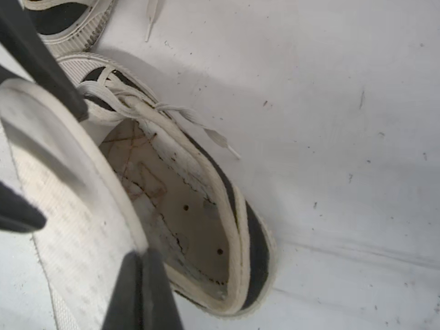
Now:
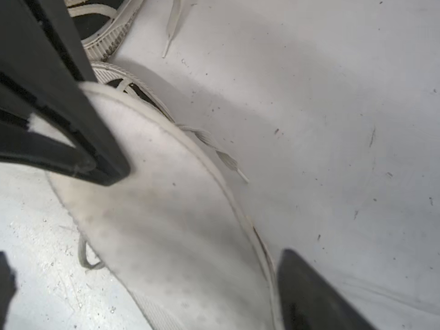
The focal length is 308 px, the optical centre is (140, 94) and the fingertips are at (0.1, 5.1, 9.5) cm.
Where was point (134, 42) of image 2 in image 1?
[115, 29]
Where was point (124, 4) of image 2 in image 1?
out of view
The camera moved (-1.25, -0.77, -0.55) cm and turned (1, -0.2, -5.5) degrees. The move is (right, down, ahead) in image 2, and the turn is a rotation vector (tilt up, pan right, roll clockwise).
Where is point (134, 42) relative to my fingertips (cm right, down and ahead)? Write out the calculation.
Same point in image 1: (115, 29)
Lens distortion: small
Corrected for the turn = (115, 29) rotated by (-1, 0.2, 5.5) degrees = (122, 33)
Parallax in x = 122 - 134 = -12 px
Pixels from centre = 122 - 140 = -18 px
Depth = (focal length · move right - pixels from centre · move ahead) / parallax = (308 · (-1.25) - (-18) · (-0.55)) / (-12) = (-385 - 9.9) / (-12) = -394.9 / (-12) = 32.9 cm
Right of the camera ≈ -0.7 cm
Down from the camera ≈ -5.2 cm
Offset = (right, down, depth) - fingertips = (-0.7, -5.2, 32.9) - (0.1, 5.1, 9.5) = (-0.8, -10.3, 23.4) cm
Between the fingers? no
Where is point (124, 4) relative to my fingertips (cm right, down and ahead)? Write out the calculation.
Same point in image 1: out of view, so can't triangulate
Depth by eye ≈ 30.2 cm
Right of the camera ≈ -1.6 cm
Down from the camera ≈ -8.2 cm
Offset = (right, down, depth) - fingertips = (-1.6, -8.2, 30.2) - (0.1, 5.1, 9.5) = (-1.7, -13.3, 20.7) cm
Between the fingers? no
